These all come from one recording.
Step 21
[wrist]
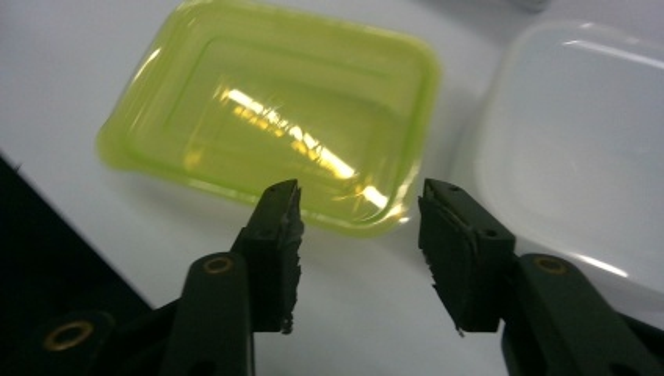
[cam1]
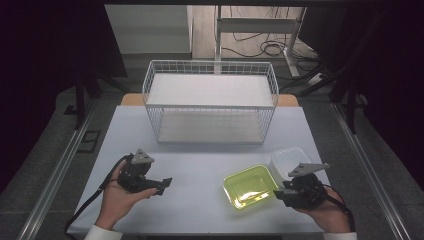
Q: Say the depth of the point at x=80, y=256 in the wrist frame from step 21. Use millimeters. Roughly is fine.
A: 202 mm
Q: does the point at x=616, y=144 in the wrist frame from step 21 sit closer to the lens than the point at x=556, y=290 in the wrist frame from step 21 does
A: nope
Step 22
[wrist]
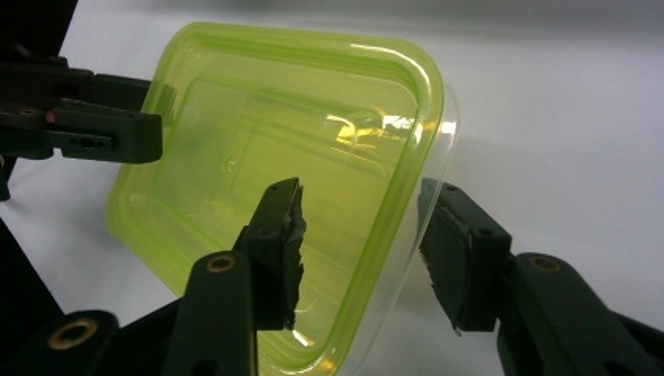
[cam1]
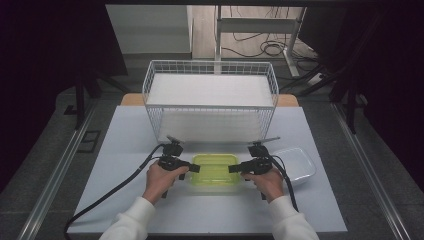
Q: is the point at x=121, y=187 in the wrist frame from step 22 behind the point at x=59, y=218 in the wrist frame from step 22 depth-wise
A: nope
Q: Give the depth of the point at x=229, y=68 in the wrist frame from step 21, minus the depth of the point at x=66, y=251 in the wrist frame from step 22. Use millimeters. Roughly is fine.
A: -64 mm
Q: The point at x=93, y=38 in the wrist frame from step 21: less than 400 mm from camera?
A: yep
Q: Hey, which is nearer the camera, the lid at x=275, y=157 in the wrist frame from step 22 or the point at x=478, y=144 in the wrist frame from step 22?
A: the point at x=478, y=144 in the wrist frame from step 22
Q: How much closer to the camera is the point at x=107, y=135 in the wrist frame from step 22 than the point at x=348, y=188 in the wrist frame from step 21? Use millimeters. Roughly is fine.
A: 64 mm
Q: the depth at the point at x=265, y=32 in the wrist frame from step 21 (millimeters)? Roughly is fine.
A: 241 mm
